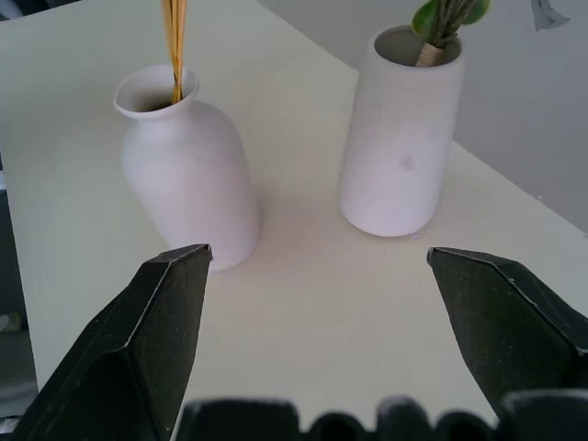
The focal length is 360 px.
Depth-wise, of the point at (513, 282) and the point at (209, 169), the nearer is the point at (513, 282).
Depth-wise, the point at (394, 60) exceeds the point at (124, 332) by 6.4 inches.
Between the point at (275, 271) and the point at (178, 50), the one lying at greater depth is the point at (275, 271).
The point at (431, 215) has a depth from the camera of 10.8 inches.
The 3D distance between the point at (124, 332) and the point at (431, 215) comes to 10.0 inches.
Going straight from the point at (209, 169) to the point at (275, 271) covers 4.2 inches.
